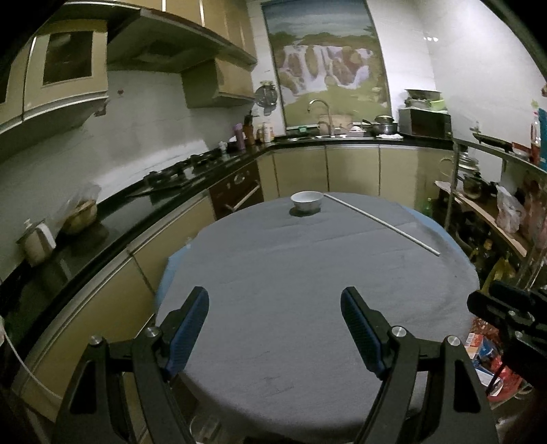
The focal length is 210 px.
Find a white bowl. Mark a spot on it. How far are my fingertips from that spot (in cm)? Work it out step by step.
Where the fingertips would meet: pixel (272, 288), depth ~ 13.1 cm
White bowl: pixel (306, 201), depth ~ 70.3 cm
Ahead = object depth - fingertip depth = 70.3 - 13.1 = 57.2 cm
Right of the fingertips ~ 11.6 cm
Down from the fingertips ~ -14.5 cm
Distance = sqrt(ahead**2 + right**2 + down**2) = sqrt(57.2**2 + 11.6**2 + (-14.5)**2) = 60.1 cm
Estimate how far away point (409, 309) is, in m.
0.320
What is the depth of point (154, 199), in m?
0.673
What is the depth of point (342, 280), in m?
0.432
